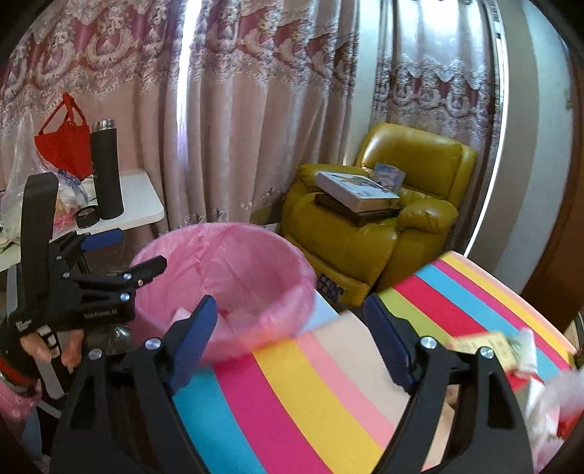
### Could you estimate how much farther pixel <459, 136> is from the camera than pixel <406, 288>? No need to be exact.
0.85m behind.

### From where this photo was taken, how far away is pixel <368, 314>? No need to be exact.
About 0.11m from the camera.

### Which one is closer to the lens, pixel <309, 380> or pixel <254, 112>, in this image?
The closer one is pixel <309, 380>.

### Depth of pixel <350, 380> from the viewer? No need to be exact.
Its depth is about 0.18m.

### depth of pixel <467, 121>
No need to be exact.
About 1.07m from the camera.

### Estimate the real-world distance between pixel <254, 112> and pixel <459, 136>. No need to be exact.
roughly 1.42m

